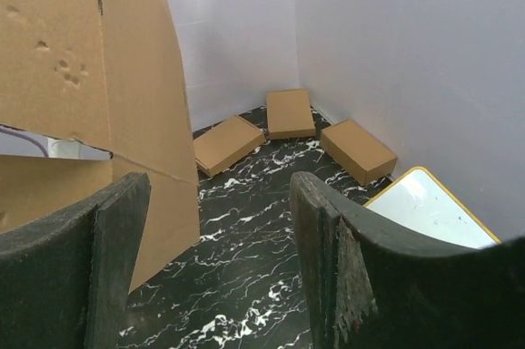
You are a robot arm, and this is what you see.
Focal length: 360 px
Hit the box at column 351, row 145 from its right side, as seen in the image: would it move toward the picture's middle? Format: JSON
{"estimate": "yes"}
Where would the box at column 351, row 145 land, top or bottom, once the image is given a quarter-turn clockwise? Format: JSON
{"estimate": "bottom"}
